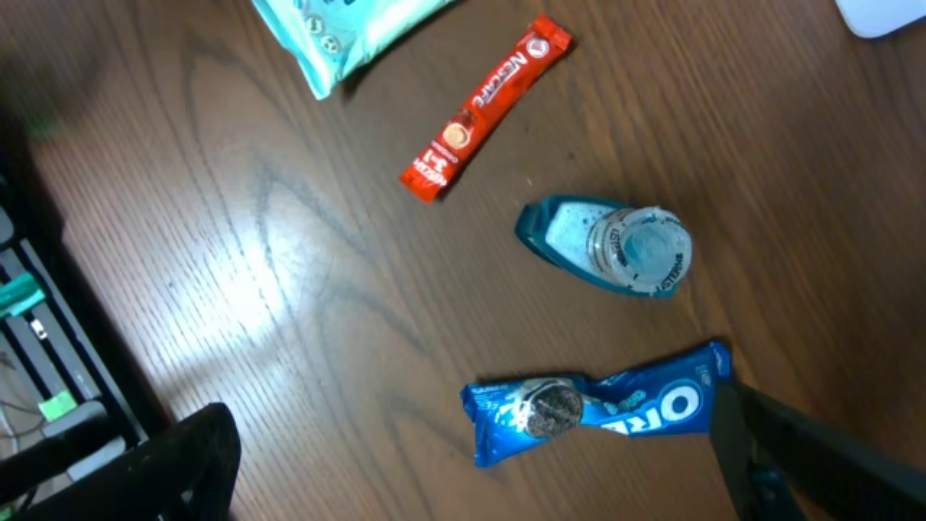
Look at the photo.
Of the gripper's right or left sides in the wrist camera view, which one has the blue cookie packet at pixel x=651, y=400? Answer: Right
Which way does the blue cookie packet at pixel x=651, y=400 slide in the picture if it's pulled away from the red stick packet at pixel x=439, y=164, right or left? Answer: Right
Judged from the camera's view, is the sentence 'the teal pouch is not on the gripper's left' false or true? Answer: False
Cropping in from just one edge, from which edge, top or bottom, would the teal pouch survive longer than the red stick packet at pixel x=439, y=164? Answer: Bottom
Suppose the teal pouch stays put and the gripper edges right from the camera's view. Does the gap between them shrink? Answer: No
